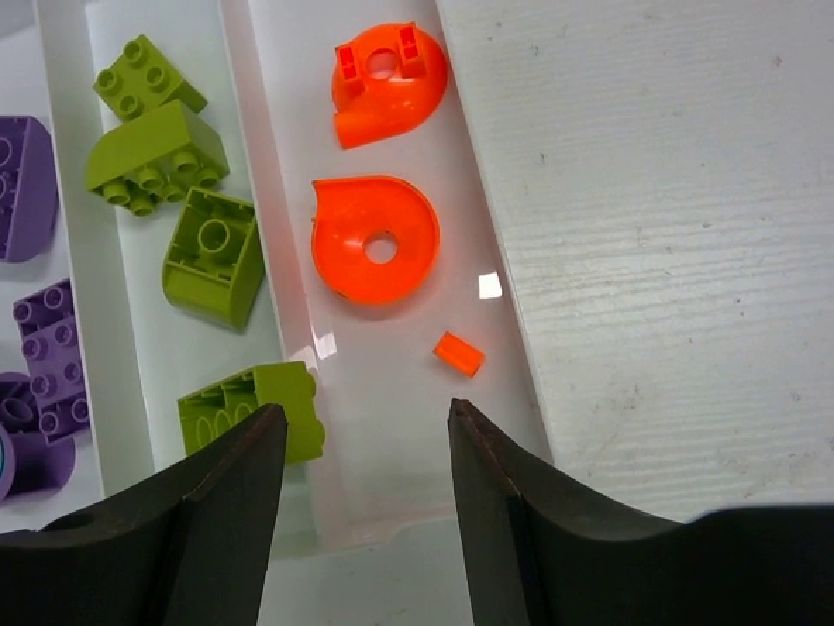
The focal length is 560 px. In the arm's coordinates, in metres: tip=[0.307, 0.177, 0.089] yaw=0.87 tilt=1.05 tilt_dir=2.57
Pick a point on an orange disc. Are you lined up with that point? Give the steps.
Orange disc: at (362, 210)
Going straight down, the gripper lands at: (412, 419)
Error right in the picture: about -0.012 m
Error up in the picture: about 0.076 m
Picture right, in the arm's axes = (cos(yaw), sin(yaw)) = (cos(0.87), sin(0.87)) = (0.645, 0.764)
Picture up, in the arm's axes = (-sin(yaw), cos(yaw)) = (-0.764, 0.645)
Move = error right * picture right + error up * picture up = -0.012 * (0.645, 0.764) + 0.076 * (-0.764, 0.645) = (-0.066, 0.040) m
New position = tip + move = (0.307, 0.177) + (-0.066, 0.040) = (0.241, 0.217) m
Distance to move = sqrt((-0.066)^2 + 0.040^2) = 0.077 m
Lined up (within 0.02 m)? 0.077 >= 0.02, so no
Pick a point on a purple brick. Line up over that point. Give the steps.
Purple brick: at (6, 217)
Going straight down, the gripper lands at: (412, 419)
Error right in the picture: about -0.169 m
Error up in the picture: about 0.089 m
Picture right, in the arm's axes = (cos(yaw), sin(yaw)) = (cos(0.87), sin(0.87)) = (0.645, 0.764)
Picture up, in the arm's axes = (-sin(yaw), cos(yaw)) = (-0.764, 0.645)
Move = error right * picture right + error up * picture up = -0.169 * (0.645, 0.764) + 0.089 * (-0.764, 0.645) = (-0.177, -0.072) m
New position = tip + move = (0.307, 0.177) + (-0.177, -0.072) = (0.130, 0.105) m
Distance to move = sqrt((-0.177)^2 + (-0.072)^2) = 0.191 m
Lined up to begin with (within 0.02 m)? 0.191 >= 0.02, so no
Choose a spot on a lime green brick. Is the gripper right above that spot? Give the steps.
Lime green brick: at (140, 81)
Going straight down, the gripper lands at: (412, 419)
Error right in the picture: about -0.104 m
Error up in the picture: about 0.139 m
Picture right, in the arm's axes = (cos(yaw), sin(yaw)) = (cos(0.87), sin(0.87)) = (0.645, 0.764)
Picture up, in the arm's axes = (-sin(yaw), cos(yaw)) = (-0.764, 0.645)
Move = error right * picture right + error up * picture up = -0.104 * (0.645, 0.764) + 0.139 * (-0.764, 0.645) = (-0.173, 0.010) m
New position = tip + move = (0.307, 0.177) + (-0.173, 0.010) = (0.134, 0.187) m
Distance to move = sqrt((-0.173)^2 + 0.010^2) = 0.173 m
Lined up (within 0.02 m)? 0.173 >= 0.02, so no
